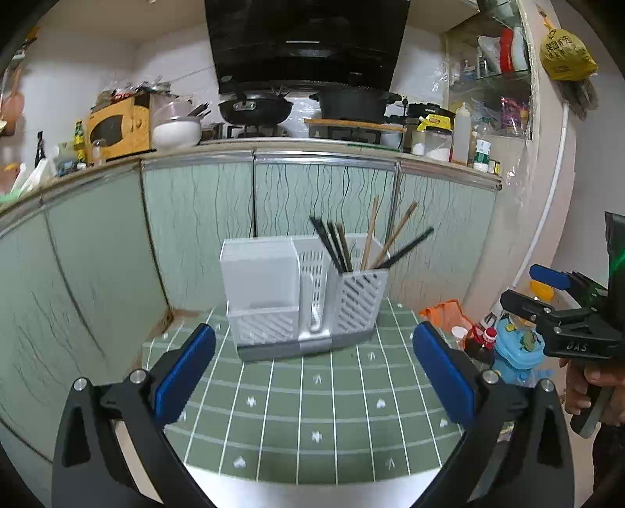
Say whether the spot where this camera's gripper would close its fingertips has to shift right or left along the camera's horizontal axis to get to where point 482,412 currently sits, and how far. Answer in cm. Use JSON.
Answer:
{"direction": "right", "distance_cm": 5.1}

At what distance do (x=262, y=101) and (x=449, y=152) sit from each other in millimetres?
709

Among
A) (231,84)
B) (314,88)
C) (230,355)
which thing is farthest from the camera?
(314,88)

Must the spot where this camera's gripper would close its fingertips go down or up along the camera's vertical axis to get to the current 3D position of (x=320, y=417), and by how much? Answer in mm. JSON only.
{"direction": "down", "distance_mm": 187}

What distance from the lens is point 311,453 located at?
0.235 meters

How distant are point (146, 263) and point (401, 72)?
1.559 meters

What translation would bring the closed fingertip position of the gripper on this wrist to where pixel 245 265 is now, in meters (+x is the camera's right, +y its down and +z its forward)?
(-0.089, -0.028, 0.179)

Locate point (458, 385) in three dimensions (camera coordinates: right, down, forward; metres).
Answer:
(0.050, 0.043, 0.063)

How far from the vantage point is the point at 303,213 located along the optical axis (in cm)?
76.1

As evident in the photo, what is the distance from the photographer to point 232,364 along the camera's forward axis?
356 millimetres

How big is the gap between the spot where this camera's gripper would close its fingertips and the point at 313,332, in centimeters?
26.0

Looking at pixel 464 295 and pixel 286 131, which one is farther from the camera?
pixel 286 131

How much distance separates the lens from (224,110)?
0.780 m

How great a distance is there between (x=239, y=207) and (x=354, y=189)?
374mm

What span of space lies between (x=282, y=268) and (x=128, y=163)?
744 millimetres

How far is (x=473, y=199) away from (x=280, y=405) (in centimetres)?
86.0

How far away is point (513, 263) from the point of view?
0.639 meters

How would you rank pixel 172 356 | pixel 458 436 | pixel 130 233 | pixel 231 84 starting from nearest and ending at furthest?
pixel 172 356
pixel 458 436
pixel 231 84
pixel 130 233

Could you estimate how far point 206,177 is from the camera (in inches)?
27.58

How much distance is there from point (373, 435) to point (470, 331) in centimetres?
60.0

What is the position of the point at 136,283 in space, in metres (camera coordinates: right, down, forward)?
(-0.666, 0.087, 0.725)

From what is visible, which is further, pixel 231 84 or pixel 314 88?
pixel 314 88

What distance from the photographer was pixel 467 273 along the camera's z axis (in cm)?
84.9

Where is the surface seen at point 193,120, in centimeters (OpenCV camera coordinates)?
(-40.9, -47.6, 64.7)

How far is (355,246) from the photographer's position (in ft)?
1.320

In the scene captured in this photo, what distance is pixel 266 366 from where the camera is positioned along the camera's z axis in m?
0.362

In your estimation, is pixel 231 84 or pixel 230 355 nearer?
pixel 230 355
